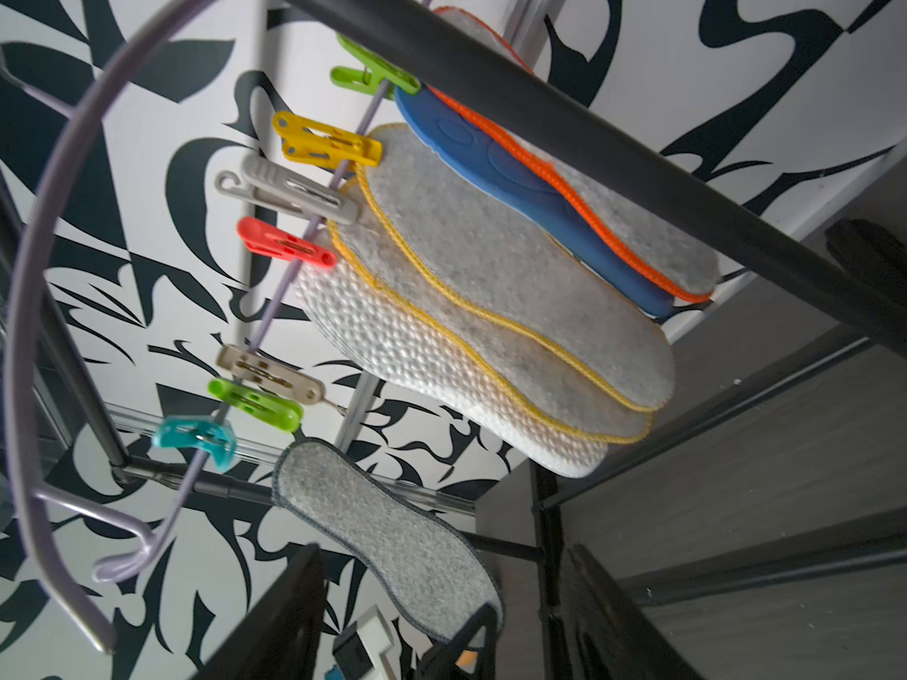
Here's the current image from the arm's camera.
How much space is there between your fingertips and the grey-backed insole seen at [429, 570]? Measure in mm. Measured from the fingertips, the grey-backed insole seen at [429, 570] is 296 millimetres away.
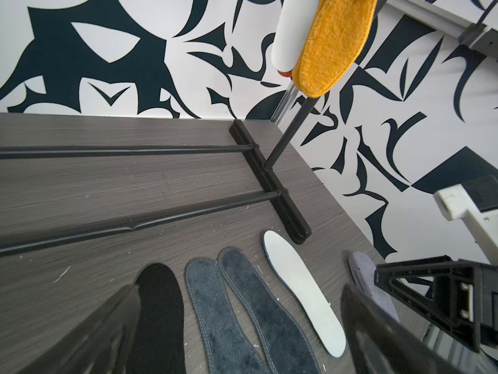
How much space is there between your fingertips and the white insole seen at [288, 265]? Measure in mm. Measured from the fingertips, the white insole seen at [288, 265] is 363 millimetres away.
